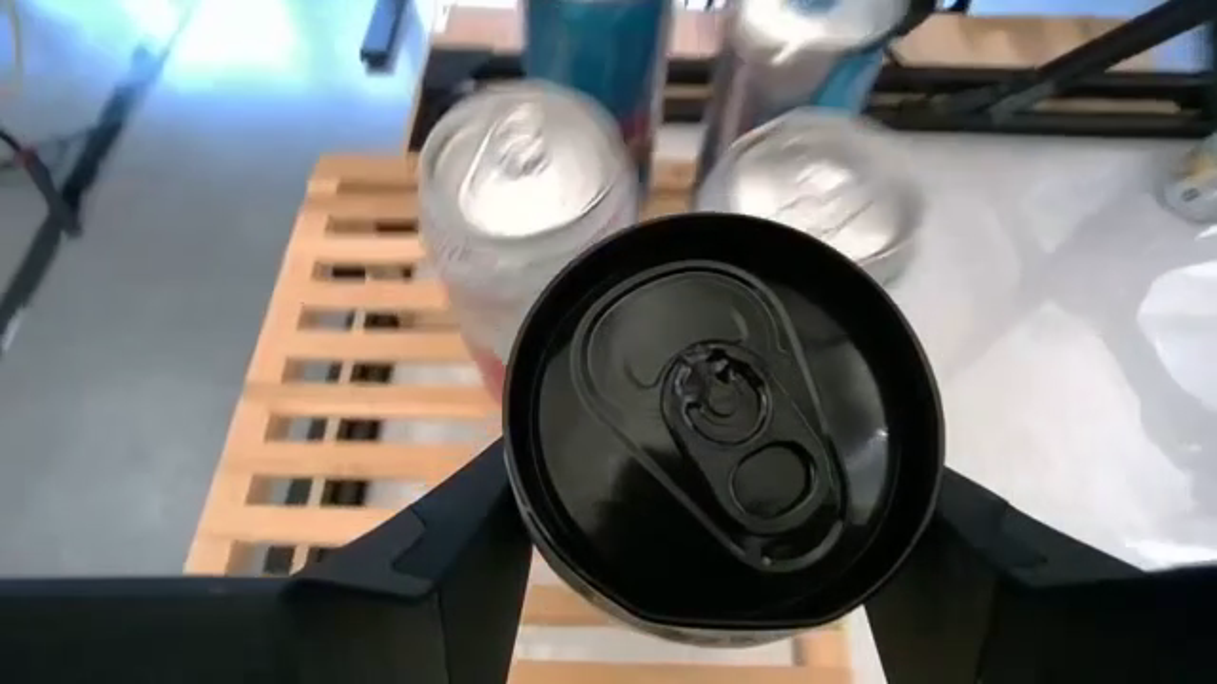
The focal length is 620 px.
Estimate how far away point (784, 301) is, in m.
0.08
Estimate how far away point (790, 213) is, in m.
0.16
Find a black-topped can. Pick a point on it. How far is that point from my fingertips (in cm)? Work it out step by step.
Where the fingertips would meet: pixel (671, 456), depth ≈ 11.0 cm
Black-topped can: pixel (723, 447), depth ≈ 7.4 cm
Ahead = object depth - fingertip depth = 7.4 - 11.0 = -3.6 cm
Right of the fingertips ≈ 0.3 cm
Down from the fingertips ≈ -0.7 cm
Total distance = sqrt(ahead^2 + right^2 + down^2) = sqrt((-3.6)^2 + 0.3^2 + (-0.7)^2) = 3.7 cm
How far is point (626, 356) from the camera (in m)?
0.08
